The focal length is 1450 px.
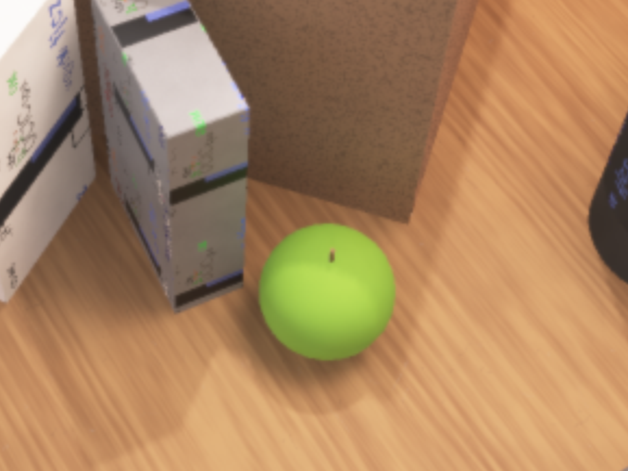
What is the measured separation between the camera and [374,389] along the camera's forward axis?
2.409ft

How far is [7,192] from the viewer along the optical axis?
68.3 cm

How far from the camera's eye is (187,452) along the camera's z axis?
712mm

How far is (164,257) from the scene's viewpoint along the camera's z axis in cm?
71.8

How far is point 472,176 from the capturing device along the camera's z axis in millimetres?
802
